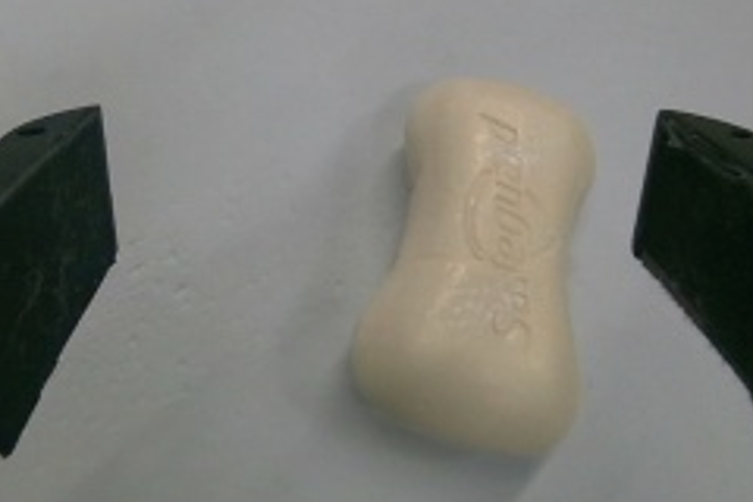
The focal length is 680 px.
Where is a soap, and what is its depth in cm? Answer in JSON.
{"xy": [484, 258], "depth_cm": 15.0}
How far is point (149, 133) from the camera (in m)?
0.188
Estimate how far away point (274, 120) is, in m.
0.196
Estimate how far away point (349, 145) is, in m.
0.195
